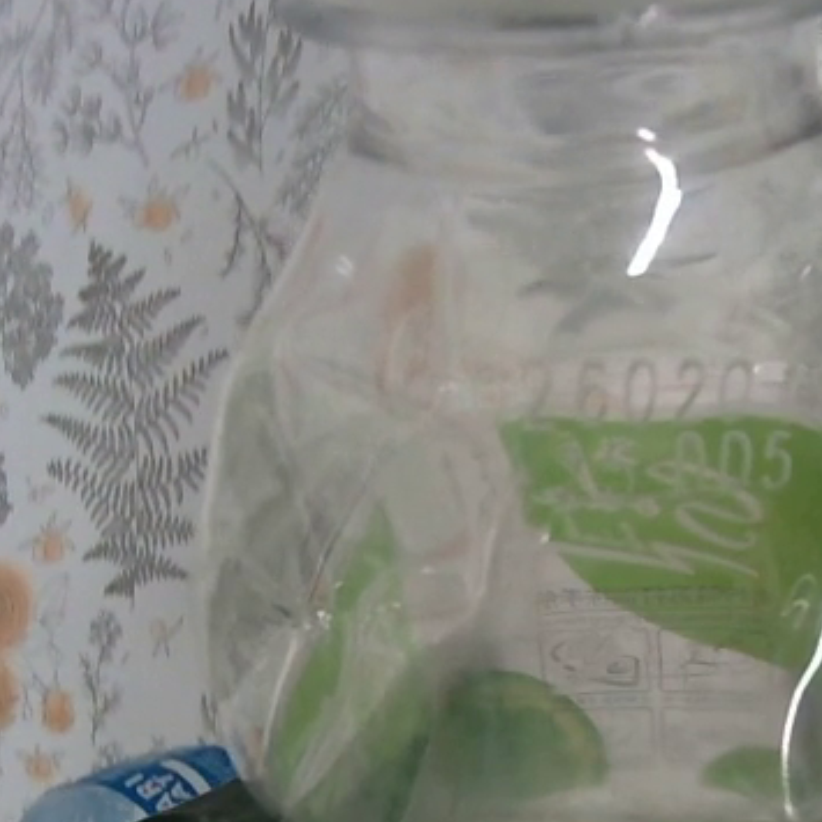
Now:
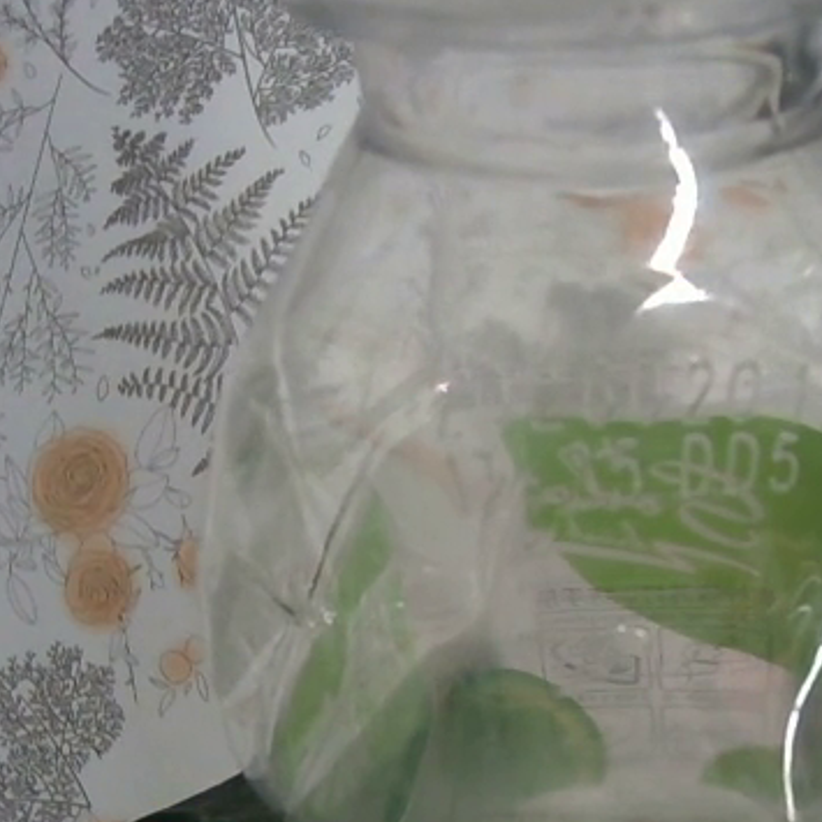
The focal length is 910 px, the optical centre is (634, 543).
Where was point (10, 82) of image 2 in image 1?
out of view
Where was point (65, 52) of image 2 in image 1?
out of view
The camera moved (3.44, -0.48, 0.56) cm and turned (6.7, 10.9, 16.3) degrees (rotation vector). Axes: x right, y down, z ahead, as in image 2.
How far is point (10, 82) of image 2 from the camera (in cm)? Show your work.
Same point in image 1: out of view, so can't triangulate
Depth ≈ 35.4 cm
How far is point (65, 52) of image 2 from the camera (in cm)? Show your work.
Same point in image 1: out of view, so can't triangulate
Depth ≈ 35.3 cm
